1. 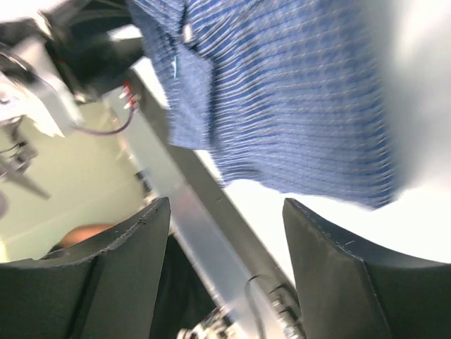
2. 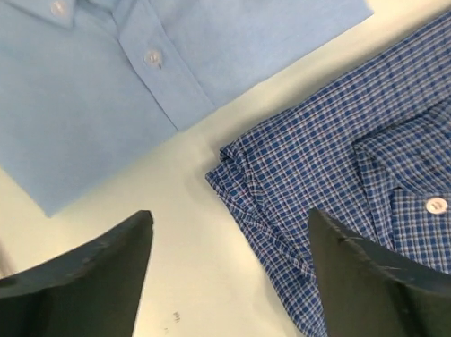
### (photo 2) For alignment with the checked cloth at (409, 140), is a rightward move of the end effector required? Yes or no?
Yes.

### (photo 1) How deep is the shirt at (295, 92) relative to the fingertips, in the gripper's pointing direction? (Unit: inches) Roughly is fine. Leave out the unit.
3

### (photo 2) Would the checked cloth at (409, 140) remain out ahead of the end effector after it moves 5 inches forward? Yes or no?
No.

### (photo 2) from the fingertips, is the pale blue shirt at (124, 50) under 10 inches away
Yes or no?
Yes.

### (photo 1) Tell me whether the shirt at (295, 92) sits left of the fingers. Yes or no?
No.

